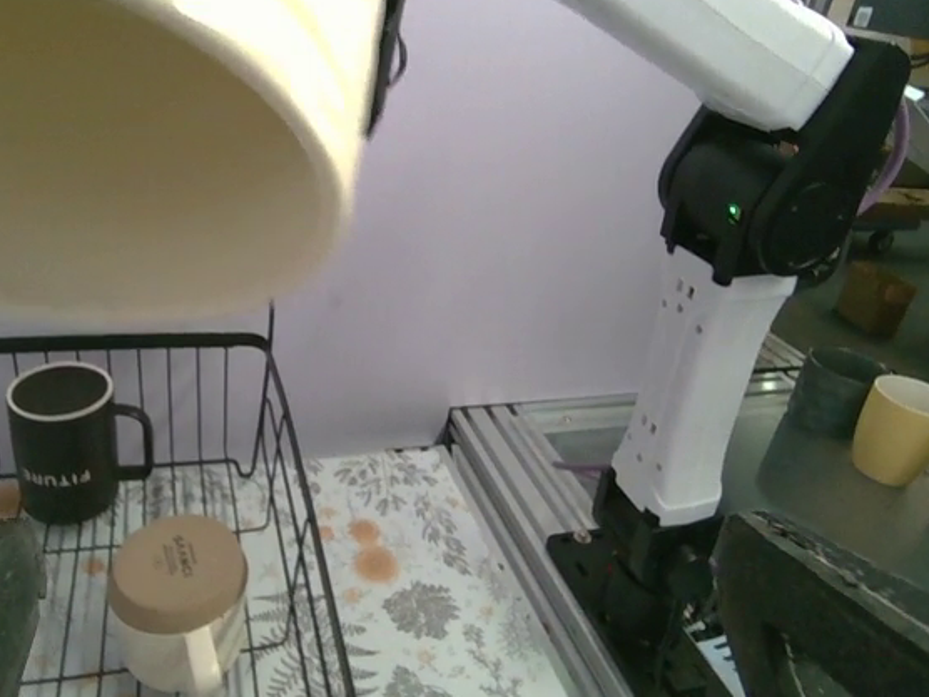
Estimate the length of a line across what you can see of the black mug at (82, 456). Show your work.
Actual size ≈ 13.5 cm
Opposite edges: (70, 364), (91, 519)
Apparent size = √((91 − 70)² + (519 − 364)²) = 156 px
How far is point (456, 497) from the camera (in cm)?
72.7
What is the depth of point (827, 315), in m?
2.931
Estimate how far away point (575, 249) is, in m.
0.810
